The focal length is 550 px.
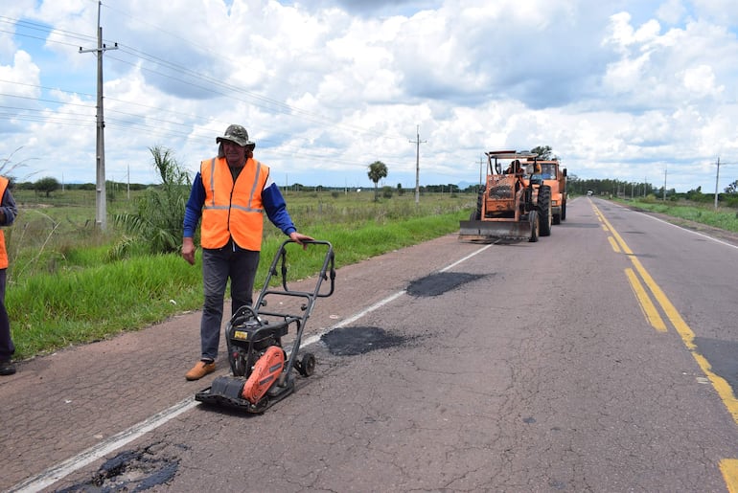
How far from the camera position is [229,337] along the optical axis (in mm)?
3971

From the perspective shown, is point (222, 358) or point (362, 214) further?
point (362, 214)

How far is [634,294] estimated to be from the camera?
8.41 meters

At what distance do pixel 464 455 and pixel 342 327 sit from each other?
3055 mm

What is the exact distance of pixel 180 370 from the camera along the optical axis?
15.7ft

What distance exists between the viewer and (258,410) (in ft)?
12.7

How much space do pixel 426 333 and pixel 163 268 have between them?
426cm

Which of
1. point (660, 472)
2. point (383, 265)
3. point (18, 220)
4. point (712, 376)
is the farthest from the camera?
point (383, 265)

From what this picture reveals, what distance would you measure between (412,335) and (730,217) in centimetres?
3553

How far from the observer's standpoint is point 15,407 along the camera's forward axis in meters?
4.03

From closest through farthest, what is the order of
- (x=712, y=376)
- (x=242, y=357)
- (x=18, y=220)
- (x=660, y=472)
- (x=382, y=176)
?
(x=660, y=472) < (x=242, y=357) < (x=712, y=376) < (x=18, y=220) < (x=382, y=176)

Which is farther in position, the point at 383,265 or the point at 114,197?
the point at 114,197

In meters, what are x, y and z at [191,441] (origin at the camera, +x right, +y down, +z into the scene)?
(-1.13, 1.24, 3.48)

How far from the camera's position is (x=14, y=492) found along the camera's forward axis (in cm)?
291

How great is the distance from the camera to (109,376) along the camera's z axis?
4629 mm

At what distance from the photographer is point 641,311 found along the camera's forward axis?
726cm

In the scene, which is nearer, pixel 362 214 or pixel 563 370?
pixel 563 370

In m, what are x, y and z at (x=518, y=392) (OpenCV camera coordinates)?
(1.20, 1.17, 4.39)

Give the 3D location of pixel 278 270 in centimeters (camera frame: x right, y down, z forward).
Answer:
(-171, 45, 1031)

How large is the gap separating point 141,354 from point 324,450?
8.69 ft

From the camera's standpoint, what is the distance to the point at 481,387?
4.49 metres

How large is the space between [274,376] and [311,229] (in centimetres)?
1313

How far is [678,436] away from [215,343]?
3.52 metres
